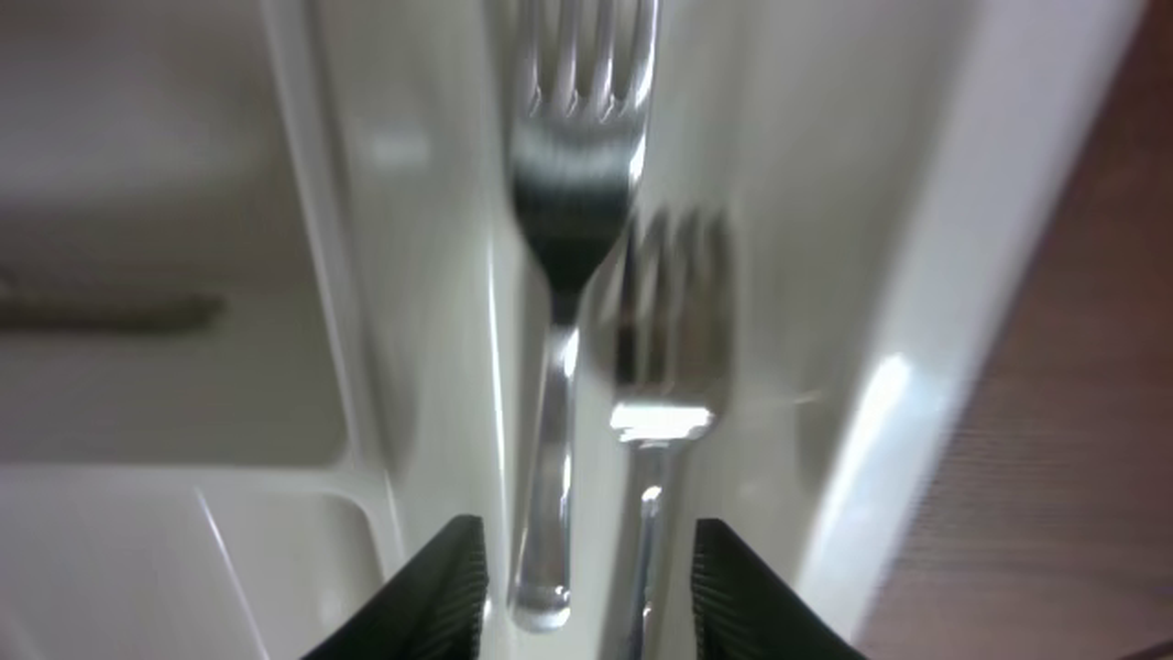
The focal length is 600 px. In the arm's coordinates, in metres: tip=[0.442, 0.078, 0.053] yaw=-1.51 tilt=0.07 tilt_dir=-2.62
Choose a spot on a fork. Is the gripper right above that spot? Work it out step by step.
Fork: pixel (673, 341)
Spot straight below the gripper: (575, 360)
Gap right in the picture ≈ 0.020 m
Gap up in the picture ≈ 0.015 m
Picture right, in the arm's axes = (cos(yaw), sin(yaw)) = (cos(-1.51), sin(-1.51)) = (0.061, -0.998)
Picture up, in the arm's axes = (-sin(yaw), cos(yaw)) = (0.998, 0.061)
Move = gap right · picture right + gap up · picture up = 0.020 · (0.061, -0.998) + 0.015 · (0.998, 0.061) = (0.016, -0.019) m
New position = tip + move = (0.442, 0.078) + (0.016, -0.019) = (0.458, 0.059) m
Length of the move = √(0.016² + (-0.019)²) = 0.025 m
Lined up (within 0.02 m)? 0.025 ≥ 0.02, so no
